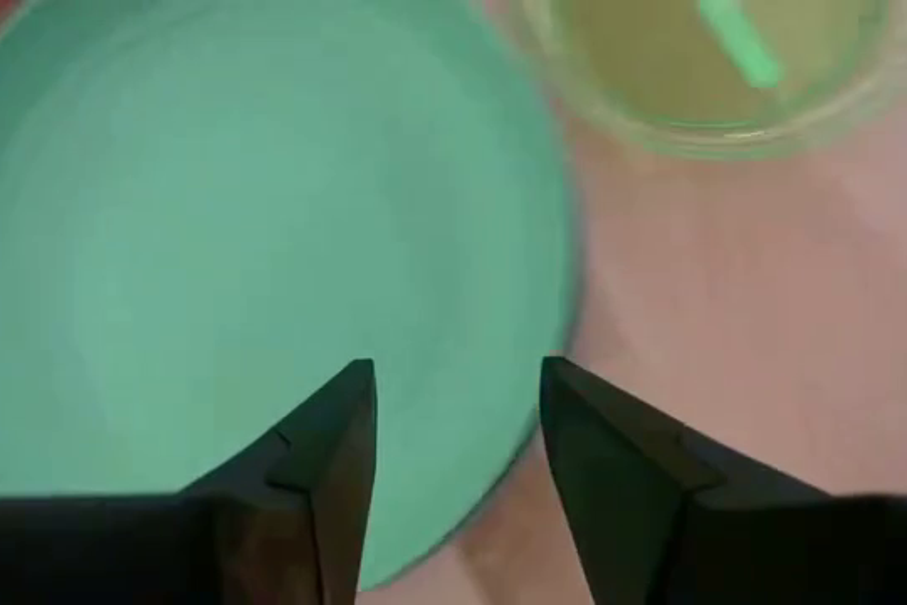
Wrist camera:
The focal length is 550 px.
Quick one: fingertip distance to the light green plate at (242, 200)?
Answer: About 14.2 cm straight-line.
